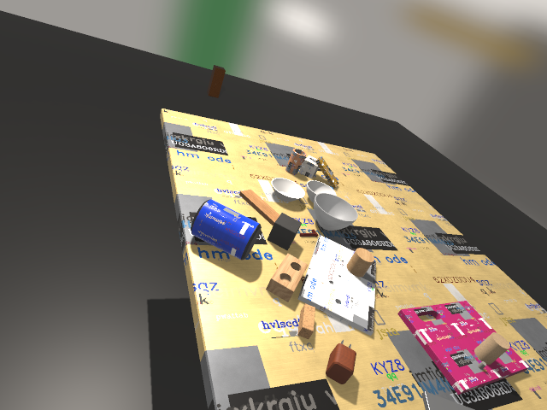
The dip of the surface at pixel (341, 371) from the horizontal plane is 89°.
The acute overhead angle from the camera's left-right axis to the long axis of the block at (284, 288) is 67°.
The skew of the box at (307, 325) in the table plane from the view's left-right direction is 80°.
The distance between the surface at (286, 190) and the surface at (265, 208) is 14 centimeters.
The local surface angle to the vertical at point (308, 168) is 0°.
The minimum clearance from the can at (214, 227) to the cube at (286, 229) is 4 centimeters.
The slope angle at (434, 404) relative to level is 0°.
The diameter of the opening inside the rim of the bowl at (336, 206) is 11 centimeters.
